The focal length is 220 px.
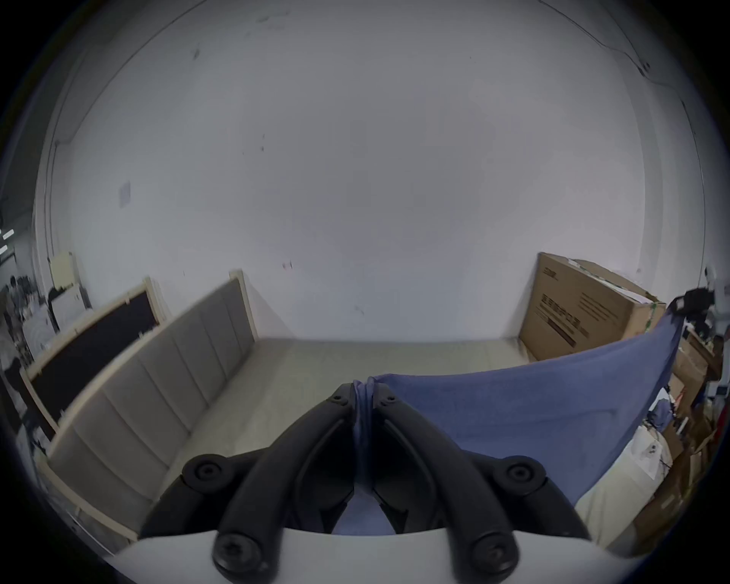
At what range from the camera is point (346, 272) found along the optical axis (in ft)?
3.17

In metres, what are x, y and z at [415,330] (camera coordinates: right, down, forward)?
(0.253, 0.187, 1.058)

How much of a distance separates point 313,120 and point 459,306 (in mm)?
1086

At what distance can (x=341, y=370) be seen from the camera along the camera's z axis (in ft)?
2.89

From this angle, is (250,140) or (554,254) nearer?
(250,140)

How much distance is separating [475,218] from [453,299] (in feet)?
1.29

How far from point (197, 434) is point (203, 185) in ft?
3.68

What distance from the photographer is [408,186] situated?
0.81 metres

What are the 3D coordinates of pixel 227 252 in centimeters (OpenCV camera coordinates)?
(-70.0, -20.8, 94.8)

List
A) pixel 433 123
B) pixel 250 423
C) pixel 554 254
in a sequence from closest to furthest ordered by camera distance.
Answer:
pixel 250 423, pixel 433 123, pixel 554 254

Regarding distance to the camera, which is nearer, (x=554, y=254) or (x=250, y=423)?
(x=250, y=423)

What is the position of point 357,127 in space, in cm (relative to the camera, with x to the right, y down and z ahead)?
(-3.2, -67.7, 71.9)

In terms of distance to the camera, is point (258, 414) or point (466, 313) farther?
point (466, 313)

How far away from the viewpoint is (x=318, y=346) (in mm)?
1036

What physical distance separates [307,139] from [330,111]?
0.525ft

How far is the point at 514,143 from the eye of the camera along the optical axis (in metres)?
0.67

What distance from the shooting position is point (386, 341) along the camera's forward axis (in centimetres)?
106.6

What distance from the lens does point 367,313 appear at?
3.404ft

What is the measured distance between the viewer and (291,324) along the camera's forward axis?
42.61 inches

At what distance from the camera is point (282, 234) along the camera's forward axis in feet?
2.98

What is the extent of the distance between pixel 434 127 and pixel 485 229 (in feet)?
1.64

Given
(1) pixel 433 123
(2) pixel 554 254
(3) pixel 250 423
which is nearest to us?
(3) pixel 250 423

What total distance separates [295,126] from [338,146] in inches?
8.81
